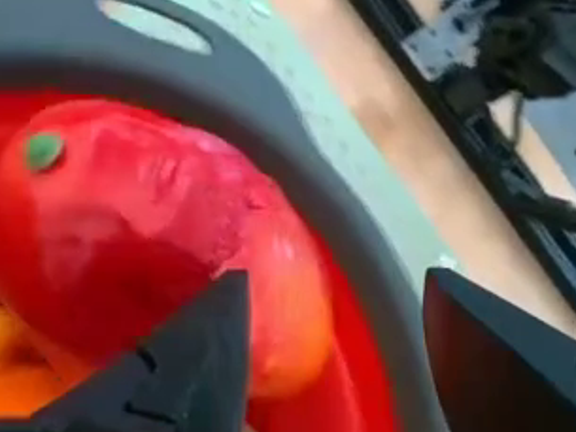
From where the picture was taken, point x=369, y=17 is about 65.7 centimetres away.
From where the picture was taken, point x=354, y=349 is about 19.7 centimetres away.
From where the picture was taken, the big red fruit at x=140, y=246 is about 12.5 centimetres away.
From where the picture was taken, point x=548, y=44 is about 57.2 centimetres away.
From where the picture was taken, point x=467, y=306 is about 8.9 centimetres away.
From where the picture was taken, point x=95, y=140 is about 12.6 centimetres away.
